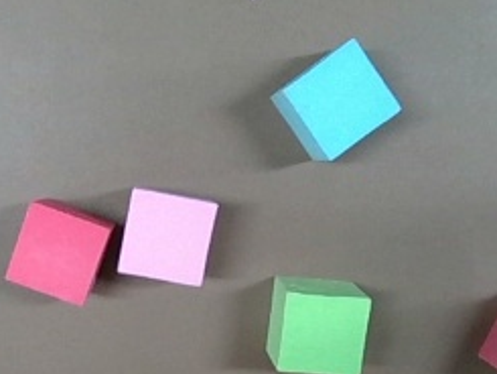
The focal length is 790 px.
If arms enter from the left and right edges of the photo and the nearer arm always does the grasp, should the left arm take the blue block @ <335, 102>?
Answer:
no
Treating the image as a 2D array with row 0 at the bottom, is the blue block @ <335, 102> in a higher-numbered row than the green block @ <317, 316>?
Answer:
yes
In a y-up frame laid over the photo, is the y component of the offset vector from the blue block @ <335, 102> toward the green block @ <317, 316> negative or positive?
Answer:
negative
